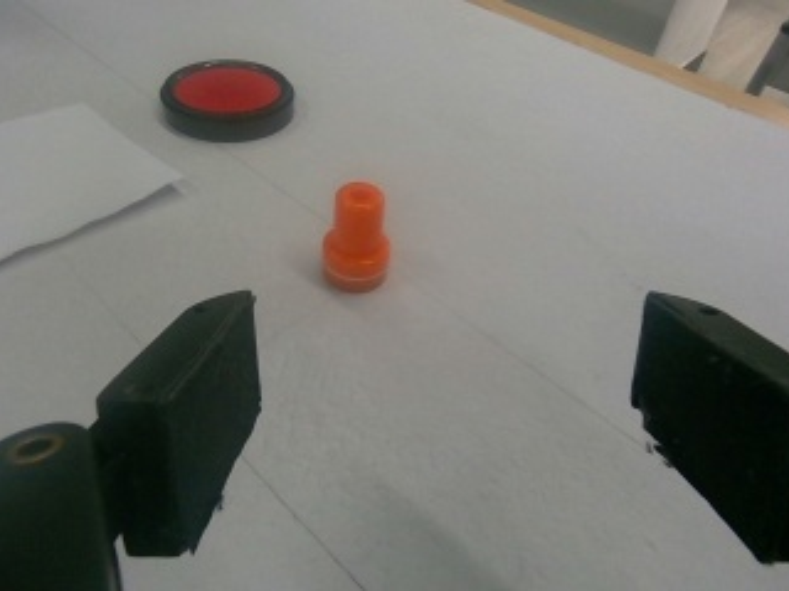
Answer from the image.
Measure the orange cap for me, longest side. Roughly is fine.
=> 4 cm
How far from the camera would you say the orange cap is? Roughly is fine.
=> 20 cm
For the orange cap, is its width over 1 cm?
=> yes
